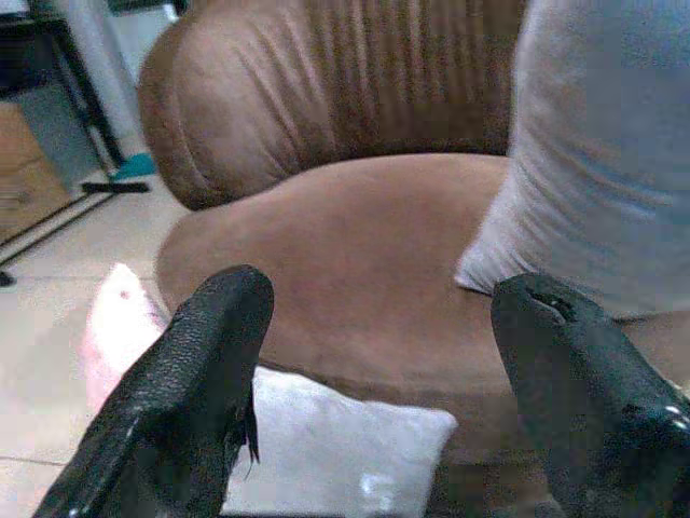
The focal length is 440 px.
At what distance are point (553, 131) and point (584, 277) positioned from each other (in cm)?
12.8

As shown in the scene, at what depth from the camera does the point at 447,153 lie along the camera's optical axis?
0.82 metres

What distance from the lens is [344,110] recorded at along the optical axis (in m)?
0.81

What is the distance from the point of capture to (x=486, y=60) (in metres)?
0.73

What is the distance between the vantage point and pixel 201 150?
2.252 feet

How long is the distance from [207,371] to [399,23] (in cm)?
82.6

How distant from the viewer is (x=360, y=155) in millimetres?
857

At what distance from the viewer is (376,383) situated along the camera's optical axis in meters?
0.43

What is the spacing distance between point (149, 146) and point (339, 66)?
35.4 cm

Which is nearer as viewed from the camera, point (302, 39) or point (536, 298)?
point (536, 298)

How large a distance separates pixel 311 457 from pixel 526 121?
12.35 inches

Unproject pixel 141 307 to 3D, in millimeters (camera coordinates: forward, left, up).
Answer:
(586, 279, -62)

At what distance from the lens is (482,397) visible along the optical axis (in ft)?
1.37

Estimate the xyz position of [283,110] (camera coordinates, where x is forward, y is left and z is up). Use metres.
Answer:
(0.780, 0.121, 0.264)

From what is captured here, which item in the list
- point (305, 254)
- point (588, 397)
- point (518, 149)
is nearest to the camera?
point (588, 397)

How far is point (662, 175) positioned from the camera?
27.0cm

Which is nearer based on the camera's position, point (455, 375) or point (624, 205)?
point (624, 205)

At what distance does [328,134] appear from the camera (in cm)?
83.1

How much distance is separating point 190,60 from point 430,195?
424mm

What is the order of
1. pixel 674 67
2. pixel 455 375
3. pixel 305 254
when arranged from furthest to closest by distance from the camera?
1. pixel 305 254
2. pixel 455 375
3. pixel 674 67

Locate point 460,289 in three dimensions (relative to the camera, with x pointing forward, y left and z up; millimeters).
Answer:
(453, -112, -30)

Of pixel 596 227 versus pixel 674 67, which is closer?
pixel 674 67

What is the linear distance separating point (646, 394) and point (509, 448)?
1.538 feet
